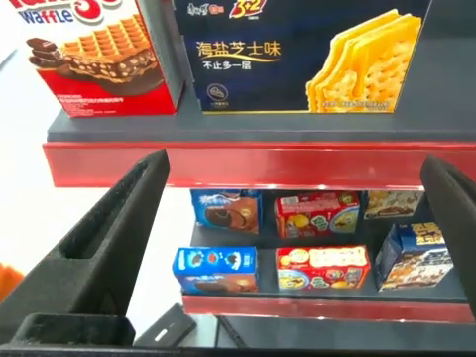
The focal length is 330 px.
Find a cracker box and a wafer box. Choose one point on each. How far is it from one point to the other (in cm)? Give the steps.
Cracker box: pixel (320, 267), depth ≈ 55.5 cm
Wafer box: pixel (309, 56), depth ≈ 22.4 cm
Gap across the image ≈ 23.8 cm
Depth gap = 55.5 − 22.4 = 33.1 cm
Straight-line distance = √(gap across the image² + depth gap²) = √(23.8² + 33.1²) = 40.8 cm
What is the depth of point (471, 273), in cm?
9.4
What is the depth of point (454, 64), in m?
0.311
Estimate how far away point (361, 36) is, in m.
0.211
